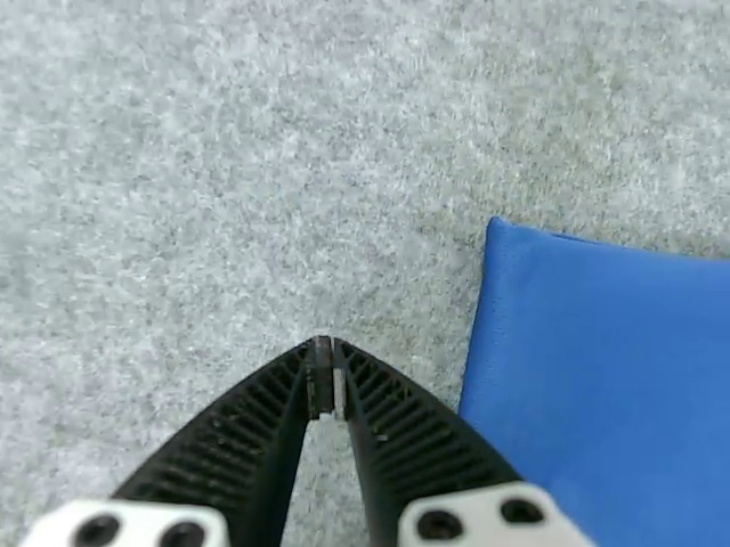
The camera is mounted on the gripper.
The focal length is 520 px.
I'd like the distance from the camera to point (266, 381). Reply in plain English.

The image puts point (266, 381) at a depth of 0.111 m.

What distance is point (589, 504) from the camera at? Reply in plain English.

From the lens, point (589, 504) is about 0.160 m away.

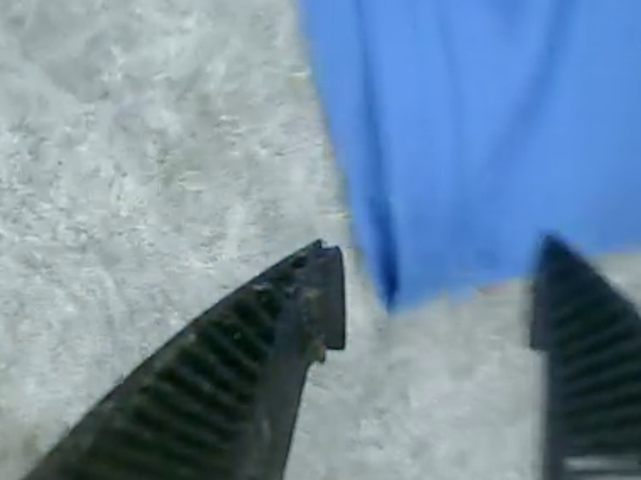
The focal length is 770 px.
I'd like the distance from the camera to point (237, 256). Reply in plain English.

The image puts point (237, 256) at a depth of 0.191 m.

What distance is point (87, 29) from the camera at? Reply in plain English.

From the lens, point (87, 29) is about 0.163 m away.

